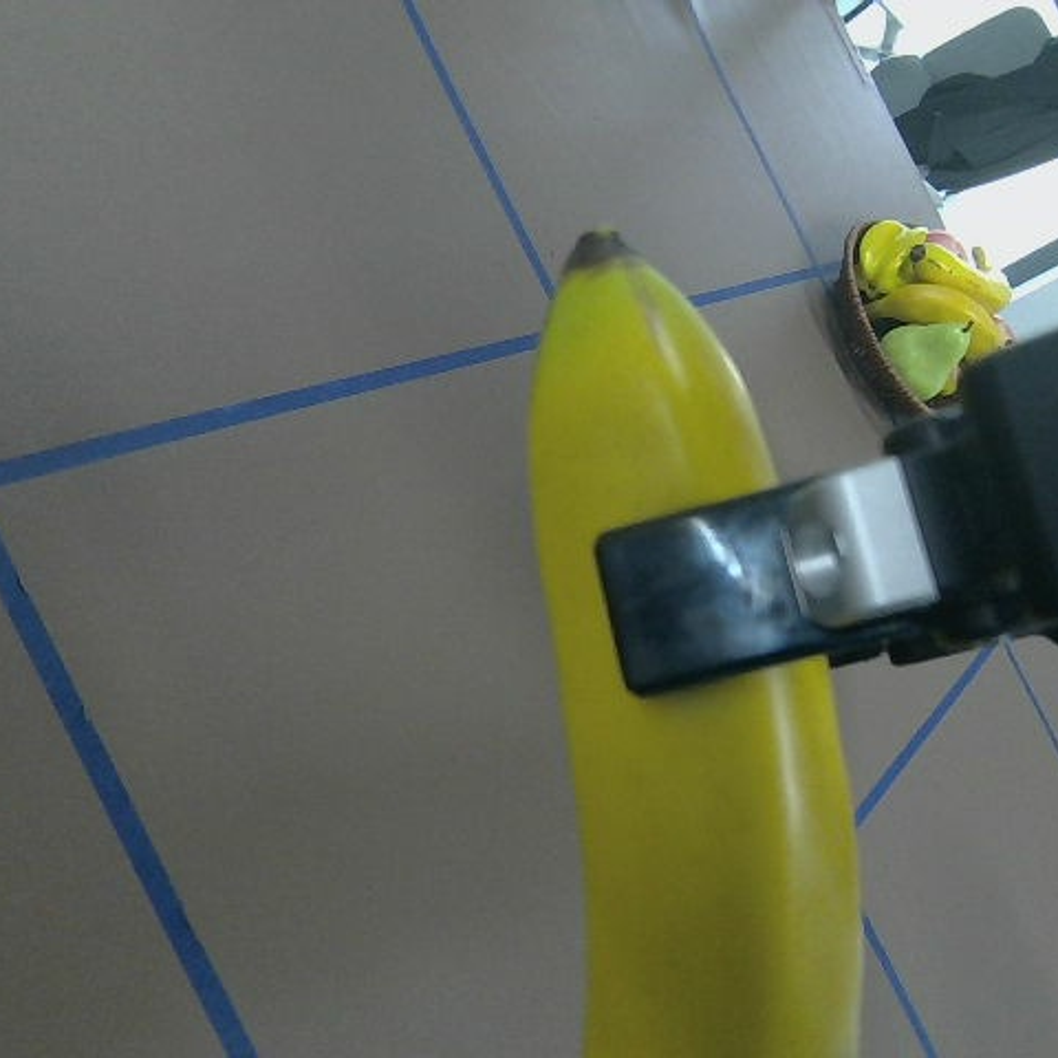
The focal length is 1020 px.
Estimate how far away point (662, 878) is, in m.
0.14
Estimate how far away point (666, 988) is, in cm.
13.6
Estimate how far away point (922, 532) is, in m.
0.12
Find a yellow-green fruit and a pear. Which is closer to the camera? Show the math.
Yellow-green fruit: pixel (710, 787), depth ≈ 13.3 cm
Pear: pixel (922, 351), depth ≈ 96.5 cm
Comparison: 13.3 < 96.5
Closer to the camera: yellow-green fruit
